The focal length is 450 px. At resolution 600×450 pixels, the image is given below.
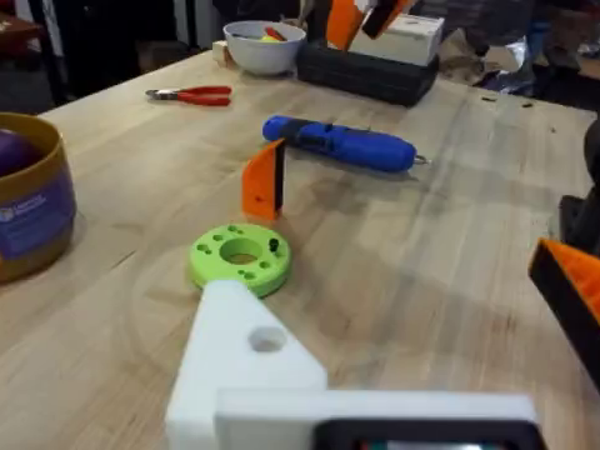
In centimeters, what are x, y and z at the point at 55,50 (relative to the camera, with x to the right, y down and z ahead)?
(-130.6, -93.5, 252.4)

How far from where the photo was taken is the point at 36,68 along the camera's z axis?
3282 millimetres

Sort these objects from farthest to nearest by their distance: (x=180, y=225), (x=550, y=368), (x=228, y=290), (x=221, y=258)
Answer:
(x=180, y=225) > (x=221, y=258) > (x=550, y=368) > (x=228, y=290)

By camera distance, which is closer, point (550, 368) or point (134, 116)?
point (550, 368)

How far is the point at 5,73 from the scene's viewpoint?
124.35 inches

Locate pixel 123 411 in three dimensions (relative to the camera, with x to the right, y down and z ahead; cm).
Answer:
(-11.5, 12.2, 30.3)

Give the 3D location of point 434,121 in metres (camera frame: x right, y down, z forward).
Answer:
(0.222, -0.170, 0.740)

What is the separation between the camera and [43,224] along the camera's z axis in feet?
1.253

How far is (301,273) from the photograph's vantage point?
0.422 meters

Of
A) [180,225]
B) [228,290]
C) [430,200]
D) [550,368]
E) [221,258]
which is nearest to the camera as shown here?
[228,290]

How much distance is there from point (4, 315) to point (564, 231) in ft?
1.781

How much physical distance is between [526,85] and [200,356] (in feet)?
3.690

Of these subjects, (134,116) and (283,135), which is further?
(134,116)

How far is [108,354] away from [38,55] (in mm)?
3677

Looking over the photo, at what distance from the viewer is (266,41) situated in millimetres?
799

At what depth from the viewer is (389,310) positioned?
389 millimetres

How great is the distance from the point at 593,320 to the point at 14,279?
16.52 inches

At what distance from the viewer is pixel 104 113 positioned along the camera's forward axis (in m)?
0.685

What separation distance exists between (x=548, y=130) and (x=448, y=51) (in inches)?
13.90

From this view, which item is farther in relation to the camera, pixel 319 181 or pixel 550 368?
pixel 319 181

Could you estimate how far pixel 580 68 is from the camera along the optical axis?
1.284 metres

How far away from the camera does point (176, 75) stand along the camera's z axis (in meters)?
0.837

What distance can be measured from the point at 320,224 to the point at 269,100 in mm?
359
